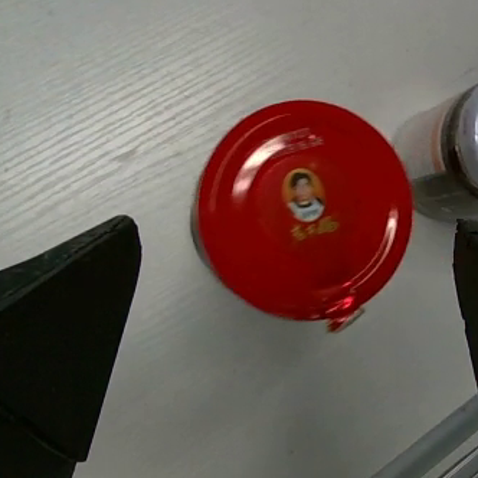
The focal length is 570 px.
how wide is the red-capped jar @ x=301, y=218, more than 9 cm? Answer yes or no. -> no
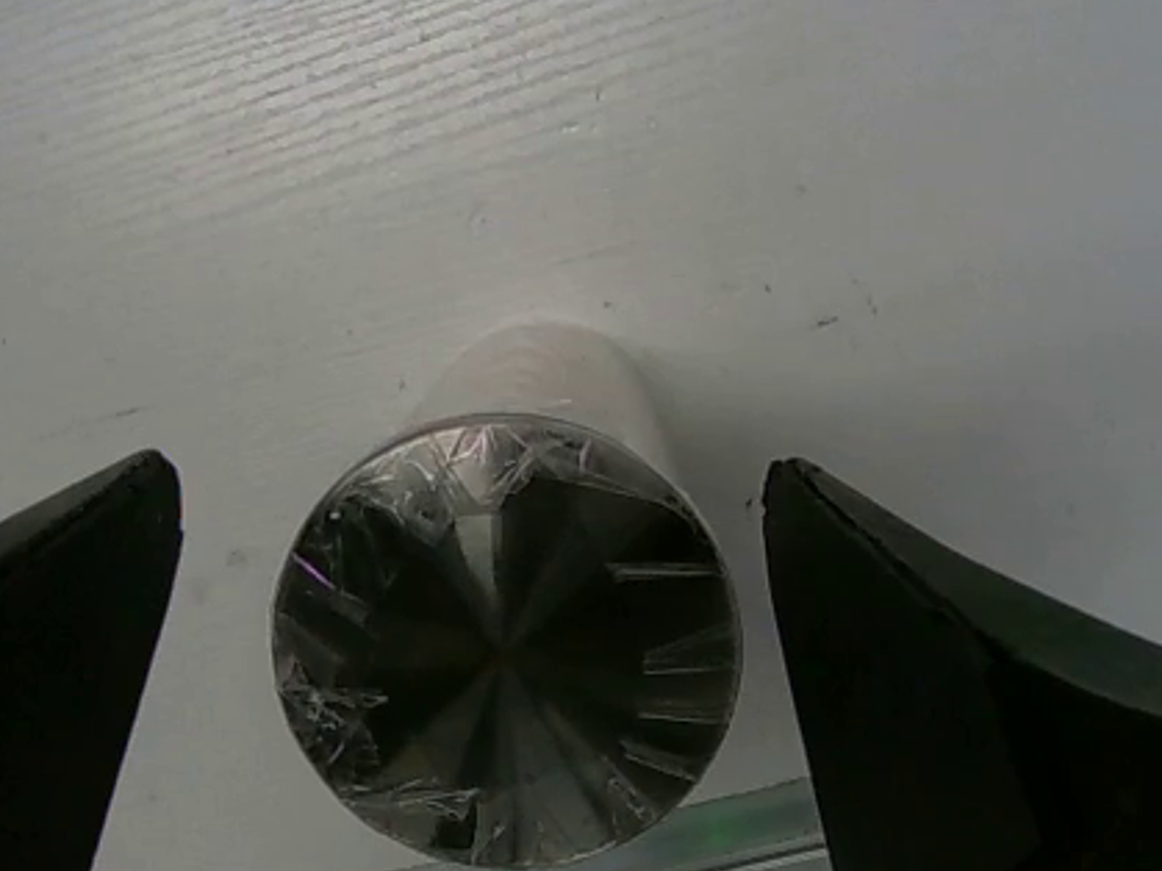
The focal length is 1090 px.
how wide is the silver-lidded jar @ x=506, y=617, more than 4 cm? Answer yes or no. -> yes
